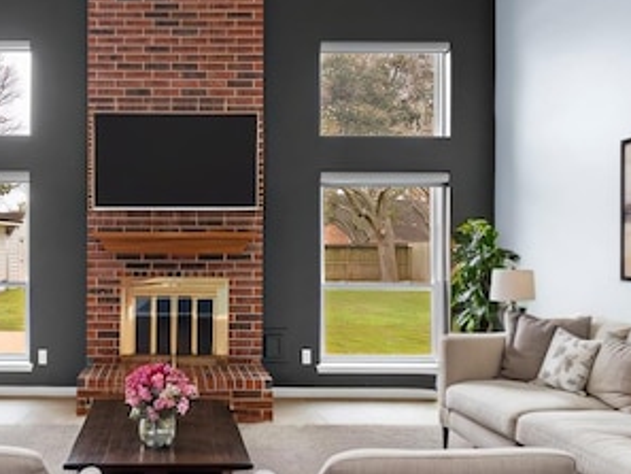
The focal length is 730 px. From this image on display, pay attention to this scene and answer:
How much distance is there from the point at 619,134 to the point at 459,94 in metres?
1.77

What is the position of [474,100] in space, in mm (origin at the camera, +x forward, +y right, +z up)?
(6399, 1279, 1131)

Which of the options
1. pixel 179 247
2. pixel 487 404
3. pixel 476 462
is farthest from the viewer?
pixel 179 247

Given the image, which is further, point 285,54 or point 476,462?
point 285,54

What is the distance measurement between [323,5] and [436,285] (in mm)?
2511

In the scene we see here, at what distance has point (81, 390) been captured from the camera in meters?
5.11

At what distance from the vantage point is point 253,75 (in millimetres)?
5802

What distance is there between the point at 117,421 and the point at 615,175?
10.9 feet

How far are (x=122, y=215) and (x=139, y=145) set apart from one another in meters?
0.57

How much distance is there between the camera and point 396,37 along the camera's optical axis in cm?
623

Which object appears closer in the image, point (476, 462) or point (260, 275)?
point (476, 462)

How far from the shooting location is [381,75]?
20.7 feet

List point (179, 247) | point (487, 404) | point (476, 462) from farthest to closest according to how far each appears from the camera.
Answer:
1. point (179, 247)
2. point (487, 404)
3. point (476, 462)

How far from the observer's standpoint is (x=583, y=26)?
5.18m

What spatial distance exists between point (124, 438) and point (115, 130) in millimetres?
2898

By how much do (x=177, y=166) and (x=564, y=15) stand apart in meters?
2.91

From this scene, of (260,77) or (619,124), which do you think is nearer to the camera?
(619,124)

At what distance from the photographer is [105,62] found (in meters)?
5.59

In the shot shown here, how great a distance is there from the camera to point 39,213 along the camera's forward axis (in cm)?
566

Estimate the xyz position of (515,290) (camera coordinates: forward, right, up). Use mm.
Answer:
(5185, 1289, -352)

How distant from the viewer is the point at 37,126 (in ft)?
18.5

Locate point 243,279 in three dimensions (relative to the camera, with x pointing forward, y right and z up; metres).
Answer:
(5.81, -0.59, -0.34)

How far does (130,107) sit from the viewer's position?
18.4ft
